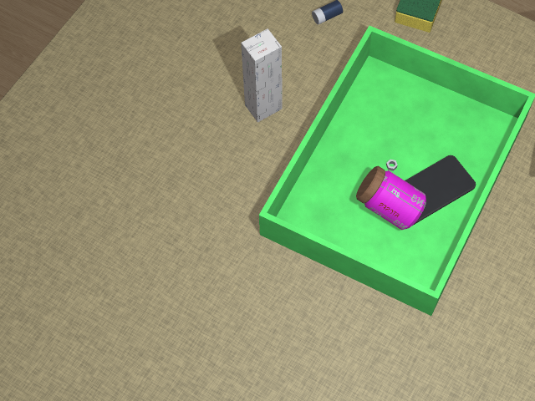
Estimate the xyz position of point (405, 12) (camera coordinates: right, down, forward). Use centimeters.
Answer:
(24.2, -32.8, 180.4)

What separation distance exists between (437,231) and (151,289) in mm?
465

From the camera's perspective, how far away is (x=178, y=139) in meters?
1.740

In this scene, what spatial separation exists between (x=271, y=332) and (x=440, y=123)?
467 mm

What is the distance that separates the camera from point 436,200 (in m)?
1.671

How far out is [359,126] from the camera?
5.720ft

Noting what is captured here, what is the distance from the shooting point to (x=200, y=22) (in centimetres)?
184.6

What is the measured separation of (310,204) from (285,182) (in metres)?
0.077

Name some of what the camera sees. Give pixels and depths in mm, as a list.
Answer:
- box (262, 74): 1632 mm

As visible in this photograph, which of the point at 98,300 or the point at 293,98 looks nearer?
the point at 98,300

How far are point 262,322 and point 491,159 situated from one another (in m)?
0.472

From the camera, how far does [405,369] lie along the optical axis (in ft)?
5.114

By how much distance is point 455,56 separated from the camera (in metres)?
1.807

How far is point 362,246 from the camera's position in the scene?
1.646 meters

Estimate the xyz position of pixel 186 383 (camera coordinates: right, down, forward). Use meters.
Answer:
(-0.121, 0.276, 1.554)

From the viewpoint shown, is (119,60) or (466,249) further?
(119,60)

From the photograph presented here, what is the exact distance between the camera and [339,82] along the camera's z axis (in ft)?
5.571
